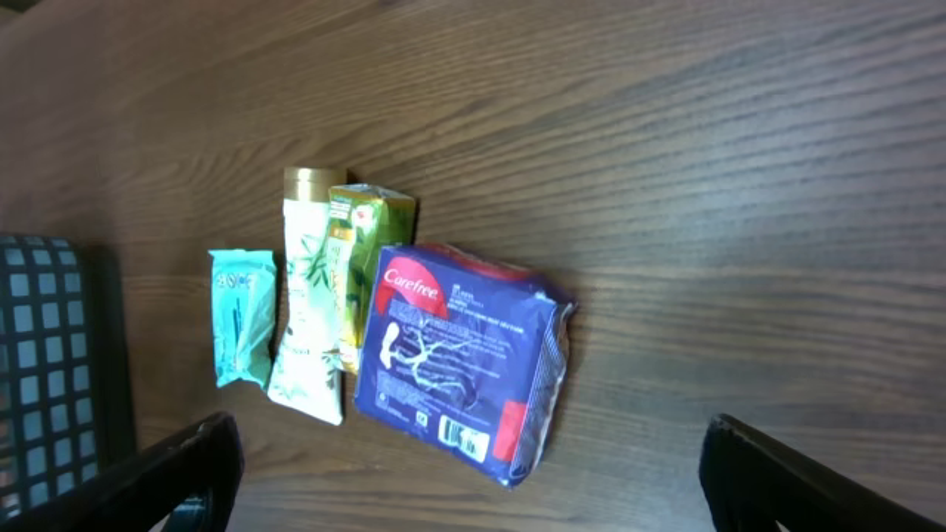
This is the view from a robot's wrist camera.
Would the gripper still be short of the packet @ 244,268 after advancing 0.1 m in the direction it points? Return a boolean. true
For the packet @ 244,268, what's the left/right correction for the gripper? Tell me briefly. About 0.204 m to the left.
